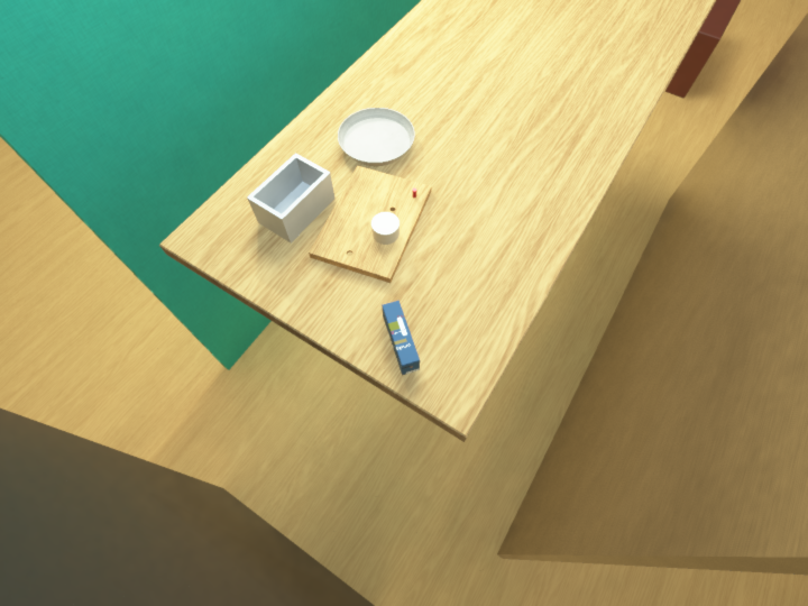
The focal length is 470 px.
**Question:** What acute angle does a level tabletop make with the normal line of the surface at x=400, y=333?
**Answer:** 90 degrees

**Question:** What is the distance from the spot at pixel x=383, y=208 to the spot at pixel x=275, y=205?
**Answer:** 17.2 centimetres

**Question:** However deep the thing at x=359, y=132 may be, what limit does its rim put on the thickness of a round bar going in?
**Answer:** 12.9 centimetres

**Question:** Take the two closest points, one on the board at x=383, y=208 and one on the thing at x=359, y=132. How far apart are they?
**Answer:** 0.8 centimetres

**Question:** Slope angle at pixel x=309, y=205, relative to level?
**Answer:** 90 degrees

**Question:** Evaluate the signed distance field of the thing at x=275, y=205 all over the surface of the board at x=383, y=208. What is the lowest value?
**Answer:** 1.2 centimetres

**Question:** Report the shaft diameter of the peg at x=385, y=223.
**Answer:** 4.1 centimetres

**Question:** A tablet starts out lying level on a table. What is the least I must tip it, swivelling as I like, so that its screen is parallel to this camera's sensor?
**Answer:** 28 degrees

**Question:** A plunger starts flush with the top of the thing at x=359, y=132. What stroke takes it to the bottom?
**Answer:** 1.6 centimetres

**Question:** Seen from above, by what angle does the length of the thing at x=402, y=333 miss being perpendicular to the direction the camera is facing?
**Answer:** 73 degrees

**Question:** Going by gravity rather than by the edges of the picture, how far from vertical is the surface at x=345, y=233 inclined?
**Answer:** 90 degrees

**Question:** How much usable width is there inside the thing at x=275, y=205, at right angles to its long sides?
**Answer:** 5.7 centimetres

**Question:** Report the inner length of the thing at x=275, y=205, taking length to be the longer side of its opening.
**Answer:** 9.6 centimetres

